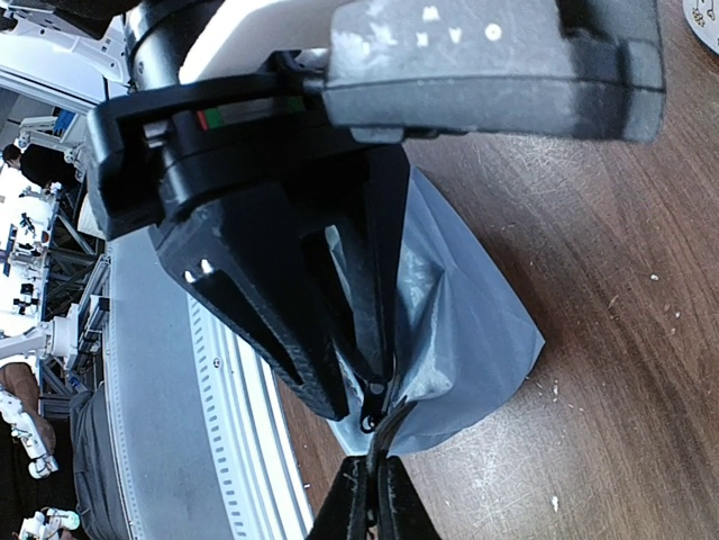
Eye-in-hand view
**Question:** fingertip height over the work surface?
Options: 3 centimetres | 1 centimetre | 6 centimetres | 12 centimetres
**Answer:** 12 centimetres

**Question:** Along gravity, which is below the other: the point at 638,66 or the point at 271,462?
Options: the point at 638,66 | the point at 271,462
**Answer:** the point at 271,462

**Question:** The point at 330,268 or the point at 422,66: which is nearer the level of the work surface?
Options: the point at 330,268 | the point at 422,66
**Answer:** the point at 330,268

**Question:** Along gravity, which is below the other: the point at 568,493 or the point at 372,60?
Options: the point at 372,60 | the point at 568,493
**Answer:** the point at 568,493

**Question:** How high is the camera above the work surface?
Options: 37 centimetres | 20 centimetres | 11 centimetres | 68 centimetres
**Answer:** 20 centimetres

